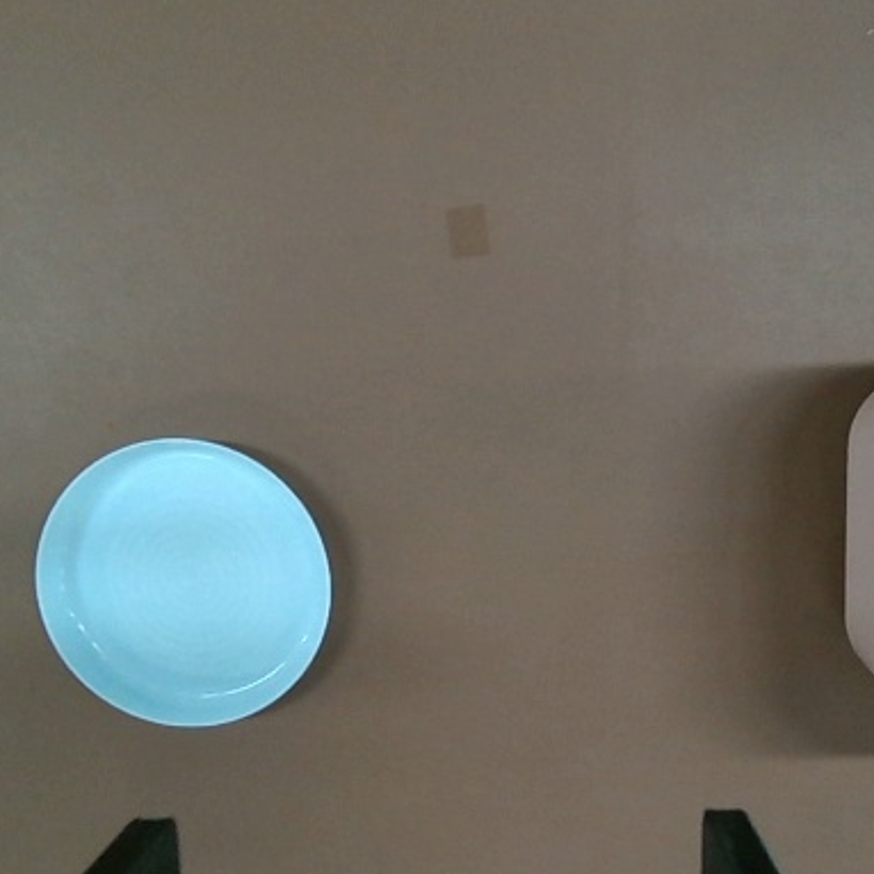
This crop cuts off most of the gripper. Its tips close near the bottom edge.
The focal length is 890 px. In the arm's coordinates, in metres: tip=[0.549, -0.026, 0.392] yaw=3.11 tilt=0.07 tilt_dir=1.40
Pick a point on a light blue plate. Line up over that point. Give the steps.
Light blue plate: pixel (183, 585)
Spot straight below the gripper: (492, 497)
Gap right in the picture ≈ -0.199 m
Gap up in the picture ≈ -0.053 m
Picture right, in the arm's axes = (cos(yaw), sin(yaw)) = (cos(3.11), sin(3.11)) = (-1.000, 0.032)
Picture up, in the arm's axes = (-sin(yaw), cos(yaw)) = (-0.032, -1.000)
Move = gap right × picture right + gap up × picture up = -0.199 × (-1.000, 0.032) + (-0.053) × (-0.032, -1.000) = (0.201, 0.047) m
Goal = tip + move = (0.549, -0.026) + (0.201, 0.047) = (0.750, 0.021) m
Distance to move = √(0.201² + 0.047²) = 0.206 m
Lined up to begin with (within 0.02 m)? 0.206 ≥ 0.02, so no
